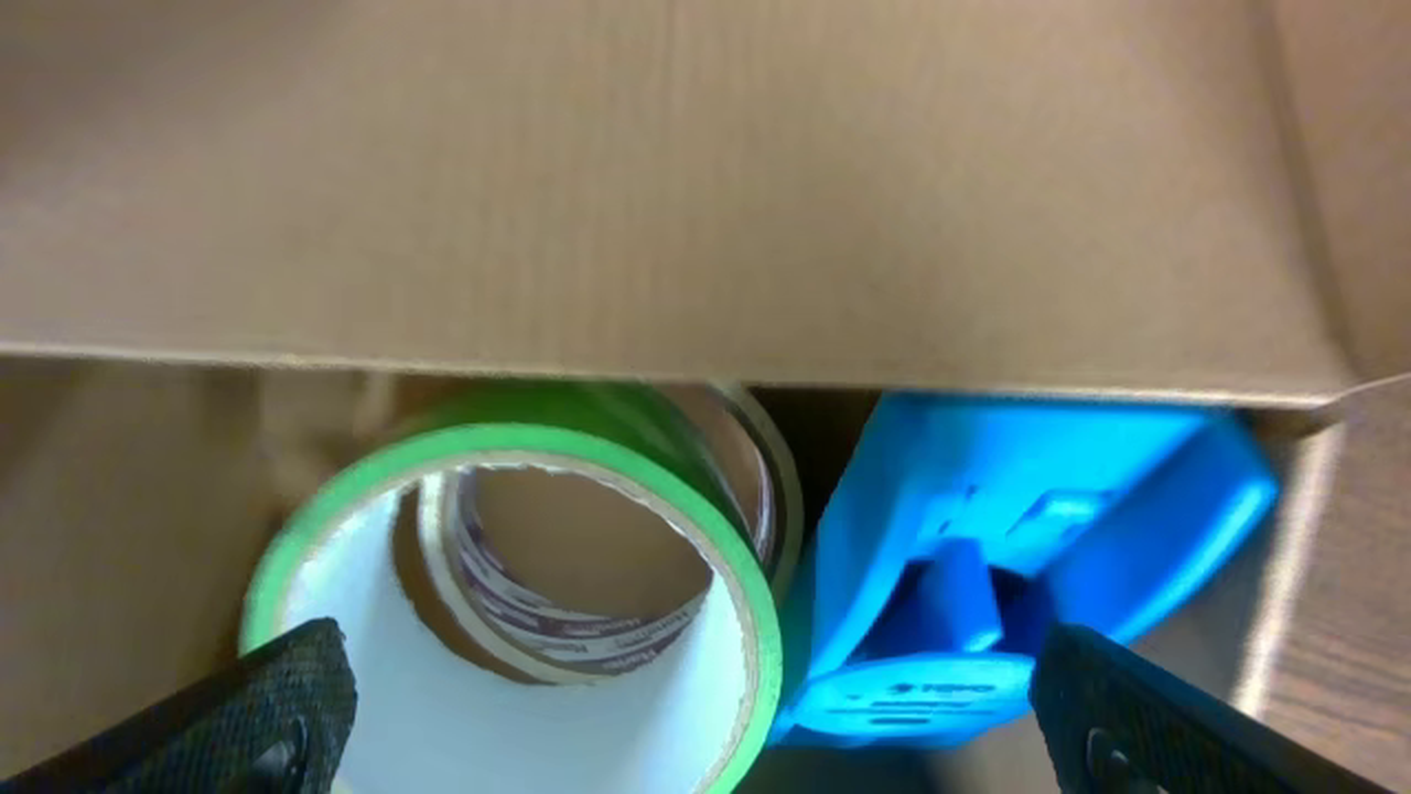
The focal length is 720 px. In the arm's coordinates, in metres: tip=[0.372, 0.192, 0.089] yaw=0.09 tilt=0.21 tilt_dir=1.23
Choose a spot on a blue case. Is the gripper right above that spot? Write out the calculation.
Blue case: at (1026, 514)
Spot straight below the gripper: (668, 445)
Offset right in the image: about 0.053 m
Offset up in the image: about 0.012 m (measured in the arm's xy plane; from this camera angle, the point appears below the landing spot)
Image right, in the arm's axes = (cos(yaw), sin(yaw)) = (cos(0.09), sin(0.09)) = (0.996, 0.090)
Image up, in the arm's axes = (-sin(yaw), cos(yaw)) = (-0.090, 0.996)
Move = offset right * image right + offset up * image up = 0.053 * (0.996, 0.090) + 0.012 * (-0.090, 0.996) = (0.052, 0.017) m
New position = tip + move = (0.372, 0.192) + (0.052, 0.017) = (0.424, 0.209) m
Length of the move = sqrt(0.052^2 + 0.017^2) = 0.055 m
Lined up (within 0.02 m)? 0.055 >= 0.02, so no
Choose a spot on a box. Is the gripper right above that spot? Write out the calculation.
Box: at (918, 195)
Spot straight below the gripper: (668, 445)
Offset right in the image: about 0.028 m
Offset up in the image: about 0.060 m
Image right, in the arm's axes = (cos(yaw), sin(yaw)) = (cos(0.09), sin(0.09)) = (0.996, 0.090)
Image up, in the arm's axes = (-sin(yaw), cos(yaw)) = (-0.090, 0.996)
Move = offset right * image right + offset up * image up = 0.028 * (0.996, 0.090) + 0.060 * (-0.090, 0.996) = (0.022, 0.062) m
New position = tip + move = (0.372, 0.192) + (0.022, 0.062) = (0.394, 0.254) m
Length of the move = sqrt(0.022^2 + 0.062^2) = 0.066 m
Lined up (within 0.02 m)? 0.066 >= 0.02, so no
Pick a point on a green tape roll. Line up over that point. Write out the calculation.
Green tape roll: at (580, 428)
Spot straight below the gripper: (668, 445)
Offset right in the image: about -0.016 m
Offset up in the image: about 0.025 m
Image right, in the arm's axes = (cos(yaw), sin(yaw)) = (cos(0.09), sin(0.09)) = (0.996, 0.090)
Image up, in the arm's axes = (-sin(yaw), cos(yaw)) = (-0.090, 0.996)
Move = offset right * image right + offset up * image up = -0.016 * (0.996, 0.090) + 0.025 * (-0.090, 0.996) = (-0.018, 0.023) m
New position = tip + move = (0.372, 0.192) + (-0.018, 0.023) = (0.354, 0.215) m
Length of the move = sqrt((-0.018)^2 + 0.023^2) = 0.029 m
Lined up before moving (within 0.02 m)? 0.029 >= 0.02, so no
